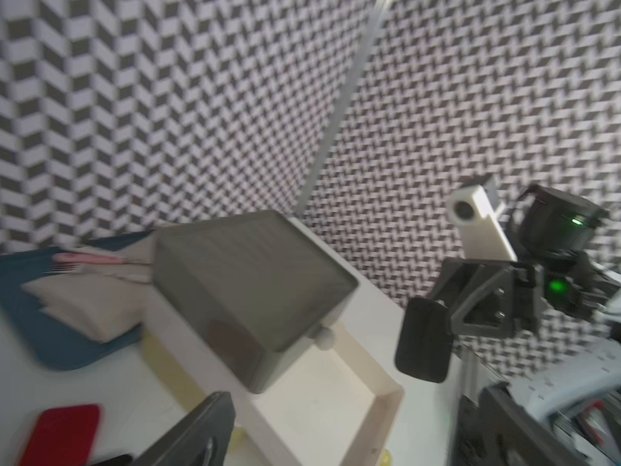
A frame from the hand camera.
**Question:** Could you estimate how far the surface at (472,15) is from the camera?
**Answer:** 0.605 m

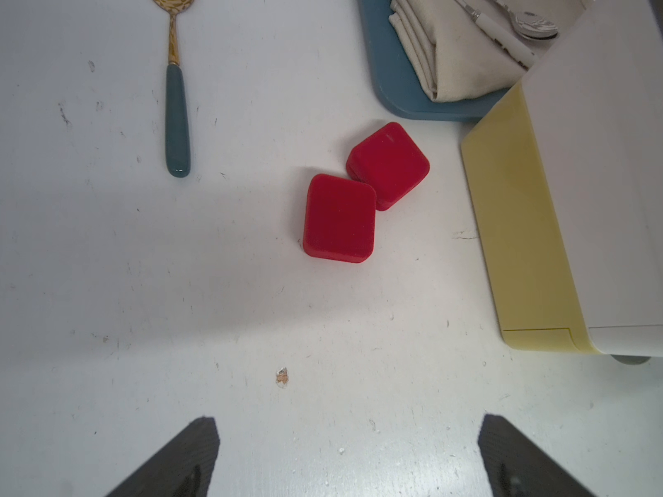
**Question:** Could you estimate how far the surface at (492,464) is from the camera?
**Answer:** 0.078 m

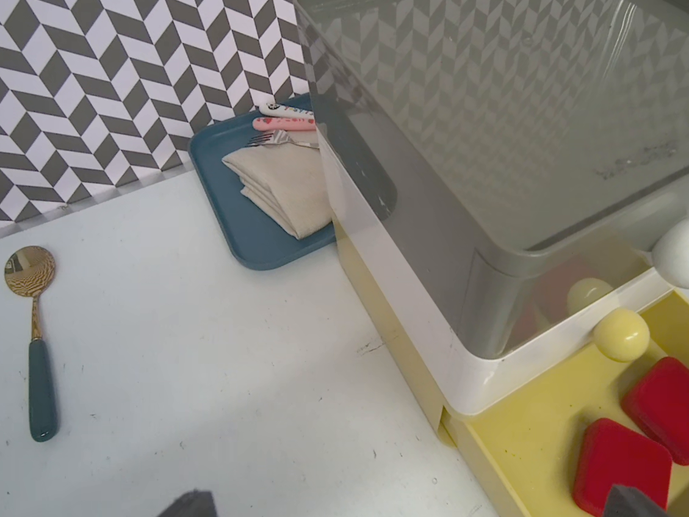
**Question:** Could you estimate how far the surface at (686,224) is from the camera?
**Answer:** 0.166 m

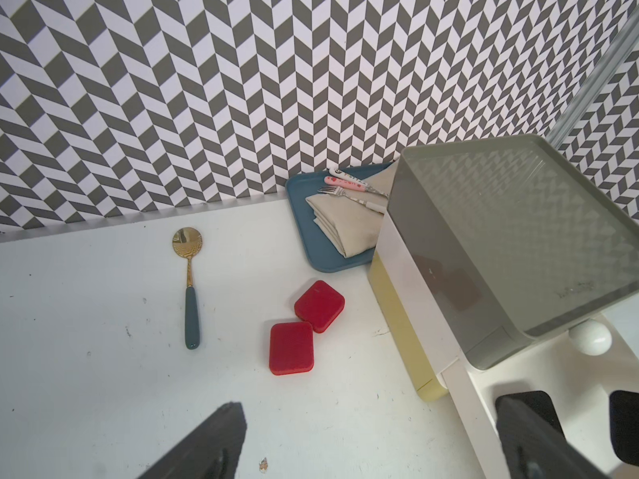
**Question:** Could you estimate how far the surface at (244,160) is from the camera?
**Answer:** 0.491 m

